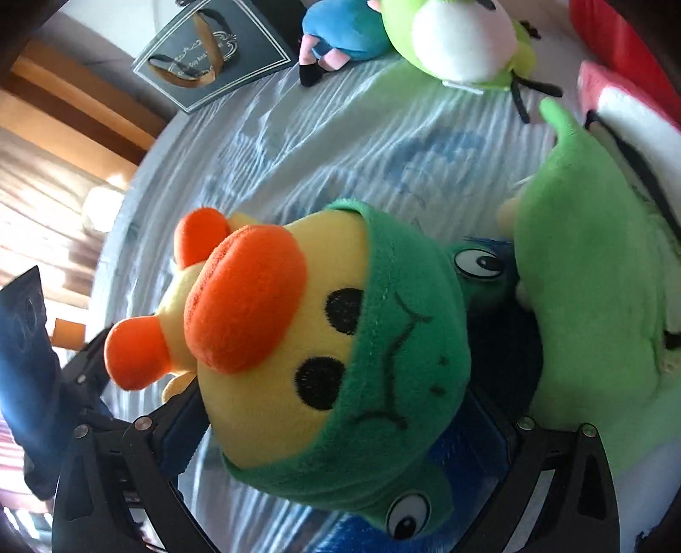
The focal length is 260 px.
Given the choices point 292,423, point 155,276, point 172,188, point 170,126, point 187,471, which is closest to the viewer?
point 292,423

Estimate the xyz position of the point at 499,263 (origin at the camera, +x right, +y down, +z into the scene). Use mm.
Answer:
(69, -11, 95)

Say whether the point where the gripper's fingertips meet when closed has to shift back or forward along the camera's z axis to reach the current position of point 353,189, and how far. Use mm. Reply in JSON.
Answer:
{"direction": "forward", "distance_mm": 36}

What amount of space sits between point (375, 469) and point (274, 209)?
17.7cm

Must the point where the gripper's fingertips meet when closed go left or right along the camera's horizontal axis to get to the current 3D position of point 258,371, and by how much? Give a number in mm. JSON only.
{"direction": "left", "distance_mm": 23}

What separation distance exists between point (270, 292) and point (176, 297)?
0.072m

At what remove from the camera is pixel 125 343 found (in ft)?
0.305

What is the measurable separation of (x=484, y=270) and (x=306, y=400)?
83 millimetres

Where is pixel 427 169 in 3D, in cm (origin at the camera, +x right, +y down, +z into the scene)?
(5.8, -7.6, 14.7)

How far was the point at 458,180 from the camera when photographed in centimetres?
13.7

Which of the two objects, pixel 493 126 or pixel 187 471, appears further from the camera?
pixel 187 471

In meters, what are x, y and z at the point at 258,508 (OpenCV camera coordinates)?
(-0.057, 0.163, 0.139)

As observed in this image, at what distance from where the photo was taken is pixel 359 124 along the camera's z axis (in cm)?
17.7

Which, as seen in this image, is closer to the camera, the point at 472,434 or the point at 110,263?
the point at 472,434

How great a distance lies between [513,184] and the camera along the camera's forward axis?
0.121 meters

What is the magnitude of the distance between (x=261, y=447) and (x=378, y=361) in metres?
0.044

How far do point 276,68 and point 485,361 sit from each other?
402 millimetres

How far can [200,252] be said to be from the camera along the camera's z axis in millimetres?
126

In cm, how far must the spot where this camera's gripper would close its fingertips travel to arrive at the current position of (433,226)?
9.1

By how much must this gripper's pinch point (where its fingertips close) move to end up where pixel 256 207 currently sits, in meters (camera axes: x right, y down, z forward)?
(-0.064, -0.103, 0.068)

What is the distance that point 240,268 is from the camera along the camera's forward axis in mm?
69

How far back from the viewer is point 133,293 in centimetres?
27.7

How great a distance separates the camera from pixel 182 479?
17.5 cm

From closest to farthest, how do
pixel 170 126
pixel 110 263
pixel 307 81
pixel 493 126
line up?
pixel 493 126 < pixel 307 81 < pixel 110 263 < pixel 170 126

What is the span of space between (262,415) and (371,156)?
169 mm

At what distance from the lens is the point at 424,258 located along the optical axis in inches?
3.06
